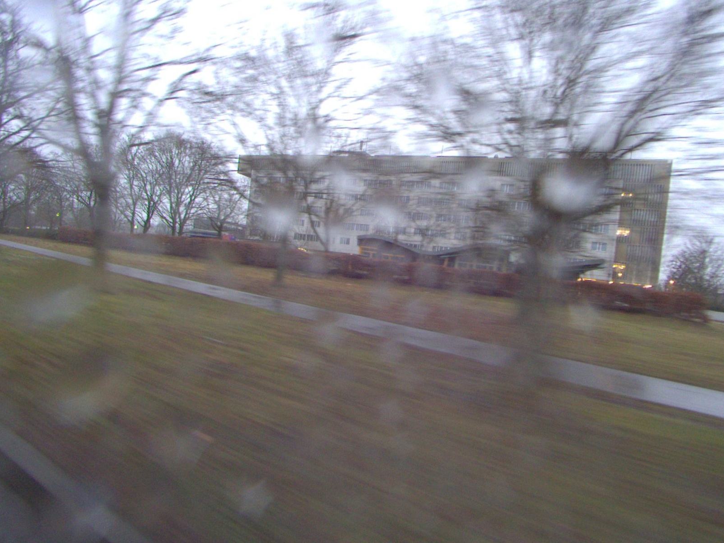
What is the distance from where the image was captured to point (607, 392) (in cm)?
615

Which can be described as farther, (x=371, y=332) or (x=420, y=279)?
(x=420, y=279)

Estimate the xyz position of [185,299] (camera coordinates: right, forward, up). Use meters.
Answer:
(-4.53, 11.84, -0.71)

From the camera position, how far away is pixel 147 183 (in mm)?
17679

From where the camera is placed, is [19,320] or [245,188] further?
[245,188]

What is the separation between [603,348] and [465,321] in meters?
4.62

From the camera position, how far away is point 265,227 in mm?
47553

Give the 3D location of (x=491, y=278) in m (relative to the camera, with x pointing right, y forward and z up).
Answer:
(9.82, 33.29, -0.50)

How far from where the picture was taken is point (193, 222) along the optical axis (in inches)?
2462

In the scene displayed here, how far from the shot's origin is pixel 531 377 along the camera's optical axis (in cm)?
518

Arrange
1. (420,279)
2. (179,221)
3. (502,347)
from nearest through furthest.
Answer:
(502,347)
(420,279)
(179,221)

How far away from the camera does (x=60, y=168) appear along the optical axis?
17660 millimetres

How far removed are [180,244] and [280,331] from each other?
42.5 meters

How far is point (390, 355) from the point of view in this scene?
732 centimetres

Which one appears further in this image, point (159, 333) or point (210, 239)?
point (210, 239)

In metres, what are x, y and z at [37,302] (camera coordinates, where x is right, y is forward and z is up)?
(-5.72, 8.30, -0.55)

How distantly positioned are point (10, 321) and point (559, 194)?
753 centimetres

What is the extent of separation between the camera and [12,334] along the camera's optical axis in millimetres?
5753

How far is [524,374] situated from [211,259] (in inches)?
1738

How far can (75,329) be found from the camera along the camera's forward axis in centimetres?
649

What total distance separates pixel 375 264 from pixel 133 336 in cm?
3166

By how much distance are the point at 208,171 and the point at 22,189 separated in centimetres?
1115

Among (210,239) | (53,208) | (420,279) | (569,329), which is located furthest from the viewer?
(53,208)
